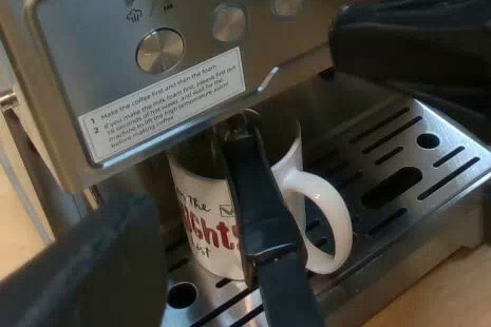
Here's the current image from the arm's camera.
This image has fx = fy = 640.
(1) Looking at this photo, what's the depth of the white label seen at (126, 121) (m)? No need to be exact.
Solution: 0.25 m.
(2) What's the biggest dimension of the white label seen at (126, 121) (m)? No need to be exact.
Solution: 0.07 m.
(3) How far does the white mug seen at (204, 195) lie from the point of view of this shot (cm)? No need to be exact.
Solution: 37 cm.
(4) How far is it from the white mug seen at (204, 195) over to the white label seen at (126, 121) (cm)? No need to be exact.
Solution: 13 cm.
